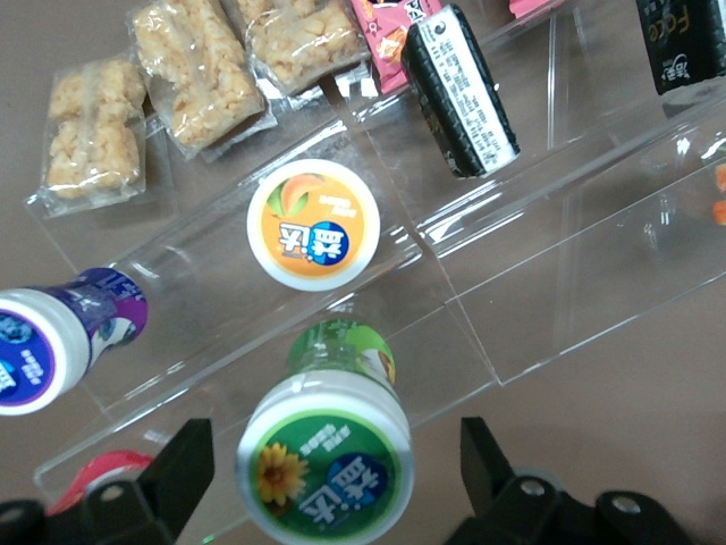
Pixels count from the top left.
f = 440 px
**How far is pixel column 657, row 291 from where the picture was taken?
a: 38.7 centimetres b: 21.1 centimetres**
b

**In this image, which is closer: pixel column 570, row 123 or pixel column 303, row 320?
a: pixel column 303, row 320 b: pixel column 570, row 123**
a

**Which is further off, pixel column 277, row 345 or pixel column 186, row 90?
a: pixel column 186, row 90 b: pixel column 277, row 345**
a

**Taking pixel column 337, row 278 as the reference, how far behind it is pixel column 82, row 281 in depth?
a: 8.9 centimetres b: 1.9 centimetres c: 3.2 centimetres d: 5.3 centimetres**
d

